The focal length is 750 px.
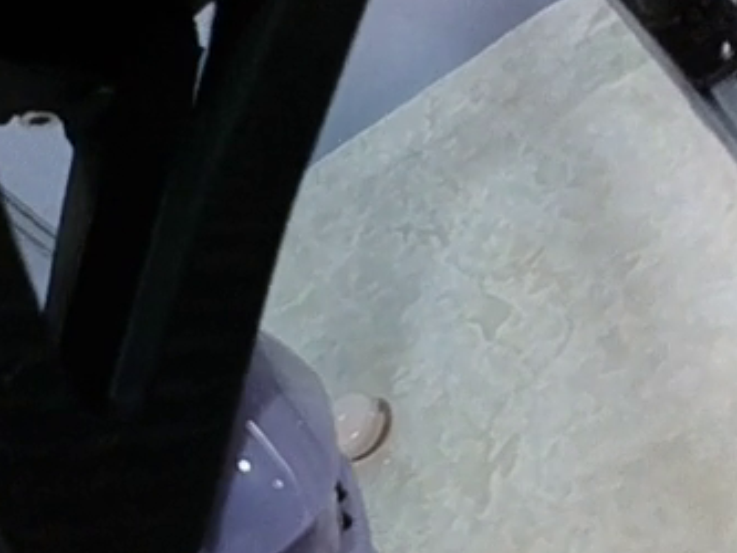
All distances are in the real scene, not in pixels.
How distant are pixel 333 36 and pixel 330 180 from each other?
0.703 m

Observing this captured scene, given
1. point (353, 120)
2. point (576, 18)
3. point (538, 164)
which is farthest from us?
point (353, 120)

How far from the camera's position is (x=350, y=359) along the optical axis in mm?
576

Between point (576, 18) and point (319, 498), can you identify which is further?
point (576, 18)

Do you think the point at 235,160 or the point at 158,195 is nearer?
the point at 235,160

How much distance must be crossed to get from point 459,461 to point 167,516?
0.411 meters

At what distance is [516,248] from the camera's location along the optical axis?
53.4 cm

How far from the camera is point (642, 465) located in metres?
0.374

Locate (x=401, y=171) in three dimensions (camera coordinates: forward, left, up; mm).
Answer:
(693, -31, 97)

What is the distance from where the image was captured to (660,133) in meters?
0.506

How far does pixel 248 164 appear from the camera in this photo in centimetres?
6.7

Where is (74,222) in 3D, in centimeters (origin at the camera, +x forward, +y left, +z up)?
(9.1, 3.7, 0.7)

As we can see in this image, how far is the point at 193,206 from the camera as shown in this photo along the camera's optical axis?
6.5 centimetres

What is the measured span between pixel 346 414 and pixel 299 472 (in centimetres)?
45.0

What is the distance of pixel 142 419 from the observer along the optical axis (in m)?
0.060

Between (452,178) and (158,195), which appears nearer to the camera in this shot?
(158,195)

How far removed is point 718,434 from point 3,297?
0.376m

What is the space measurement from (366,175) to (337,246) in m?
0.087

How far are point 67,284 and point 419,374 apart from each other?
1.461 feet

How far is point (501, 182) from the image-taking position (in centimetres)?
59.1

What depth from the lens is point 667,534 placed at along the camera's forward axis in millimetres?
341

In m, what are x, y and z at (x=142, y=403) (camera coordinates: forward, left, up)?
(0.060, 0.018, -0.011)

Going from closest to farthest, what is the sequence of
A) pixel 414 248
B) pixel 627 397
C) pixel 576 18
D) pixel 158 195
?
pixel 158 195 → pixel 627 397 → pixel 414 248 → pixel 576 18
